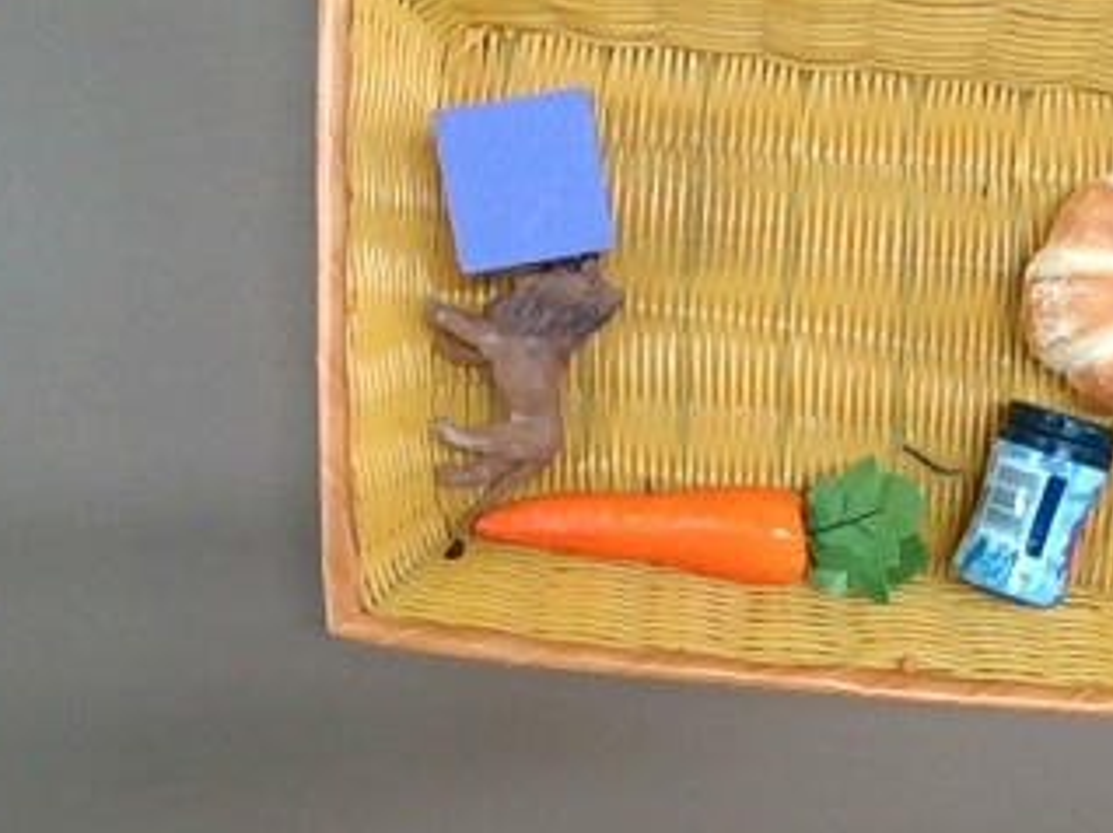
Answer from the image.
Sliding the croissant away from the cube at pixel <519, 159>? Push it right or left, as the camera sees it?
Right.

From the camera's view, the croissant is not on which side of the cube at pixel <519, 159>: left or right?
Left.

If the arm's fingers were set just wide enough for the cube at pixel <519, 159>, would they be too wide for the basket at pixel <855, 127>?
No.

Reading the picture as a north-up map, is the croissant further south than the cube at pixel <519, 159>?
Yes.

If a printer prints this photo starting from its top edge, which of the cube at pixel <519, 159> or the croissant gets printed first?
The cube.

